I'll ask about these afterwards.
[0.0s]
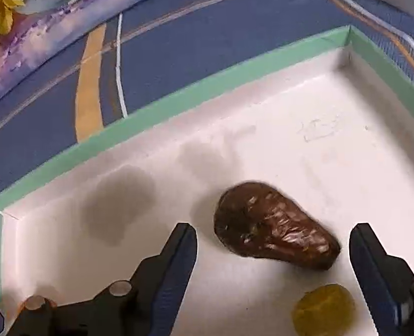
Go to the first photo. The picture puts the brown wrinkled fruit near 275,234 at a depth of 0.117 metres.
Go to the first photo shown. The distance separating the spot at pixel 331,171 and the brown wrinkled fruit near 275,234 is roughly 0.053 metres.
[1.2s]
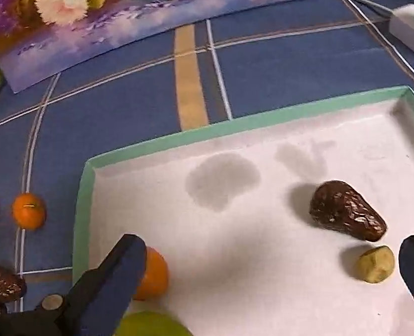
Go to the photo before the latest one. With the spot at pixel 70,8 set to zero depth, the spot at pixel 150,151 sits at -0.108 metres.
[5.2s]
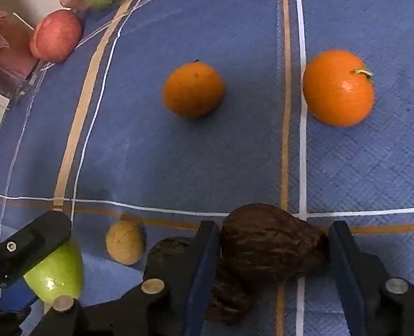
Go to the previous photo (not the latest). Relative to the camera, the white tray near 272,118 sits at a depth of 0.235 metres.
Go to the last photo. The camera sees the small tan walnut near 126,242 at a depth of 0.175 metres.
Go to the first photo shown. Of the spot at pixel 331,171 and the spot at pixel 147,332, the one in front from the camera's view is the spot at pixel 147,332.
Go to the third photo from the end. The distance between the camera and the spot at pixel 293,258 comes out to 0.118 metres.
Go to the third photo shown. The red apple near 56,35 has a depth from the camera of 0.365 metres.
